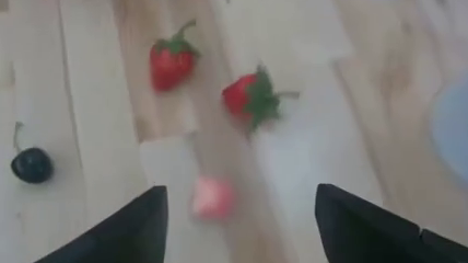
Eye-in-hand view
Set the gripper width for the small dark ball seen at 31,163: how wide is it?
1) 26 mm 2) 42 mm 3) 70 mm 4) 116 mm
Answer: 1
Can you tell how far the small dark ball seen at 31,163 is from the camera?
1) 515 mm 2) 1104 mm 3) 2365 mm 4) 241 mm
Answer: 4
